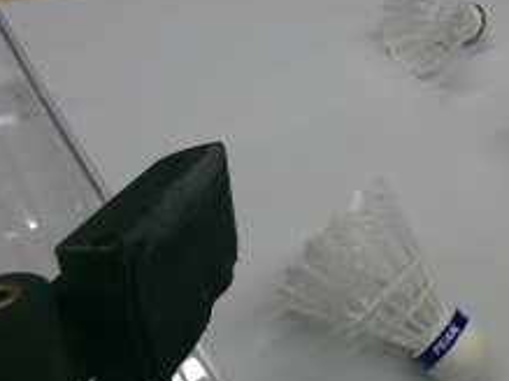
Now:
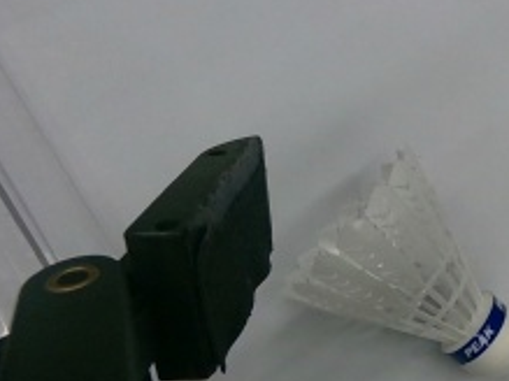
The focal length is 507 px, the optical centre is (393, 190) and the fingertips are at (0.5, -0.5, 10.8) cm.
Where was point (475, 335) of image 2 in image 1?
[439, 334]
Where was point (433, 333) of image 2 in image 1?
[404, 334]
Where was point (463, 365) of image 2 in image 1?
[430, 369]
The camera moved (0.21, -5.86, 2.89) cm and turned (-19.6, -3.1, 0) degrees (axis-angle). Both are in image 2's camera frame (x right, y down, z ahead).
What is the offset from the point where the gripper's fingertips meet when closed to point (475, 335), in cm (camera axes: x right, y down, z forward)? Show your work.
In image 1: (439, 334)
Lens distortion: small
Corrected for the turn = (439, 334) rotated by (19.6, 3.1, 0) degrees = (465, 157)
Disparity in y = 157 − 335 = -178 px
Pixels from centre = 157 − 190 = -33 px
Depth = (focal length × move down − pixels from centre × move ahead) / disparity = (507 × (-5.86) − (-33) × 2.89) / (-178) = (-2971.02 − (-95.37)) / (-178) = -2875.65 / (-178) = 16.2 cm
Right of the camera = (x − centre x) × depth / focal length = (475 − 393) × 16.2 / 507 = 2.6 cm
Down from the camera = (y − centre y) × depth / focal length = (335 − 190) × 16.2 / 507 = 4.6 cm
Offset = (right, down, depth) − fingertips = (2.6, 4.6, 16.2) − (0.5, -0.5, 10.8) = (2.1, 5.1, 5.4) cm
Between the fingers? no
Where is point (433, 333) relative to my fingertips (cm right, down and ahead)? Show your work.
In image 1: (404, 334)
Lens distortion: small
Corrected for the turn = (404, 334) rotated by (19.6, 3.1, 0) degrees = (431, 157)
Disparity in y = 157 − 333 = -176 px
Pixels from centre = 157 − 190 = -33 px
Depth = (focal length × move down − pixels from centre × move ahead) / disparity = (507 × (-5.86) − (-33) × 2.89) / (-176) = (-2971.02 − (-95.37)) / (-176) = -2875.65 / (-176) = 16.3 cm
Right of the camera = (x − centre x) × depth / focal length = (433 − 393) × 16.3 / 507 = 1.3 cm
Down from the camera = (y − centre y) × depth / focal length = (333 − 190) × 16.3 / 507 = 4.6 cm
Offset = (right, down, depth) − fingertips = (1.3, 4.6, 16.3) − (0.5, -0.5, 10.8) = (0.8, 5.1, 5.5) cm
Between the fingers? no
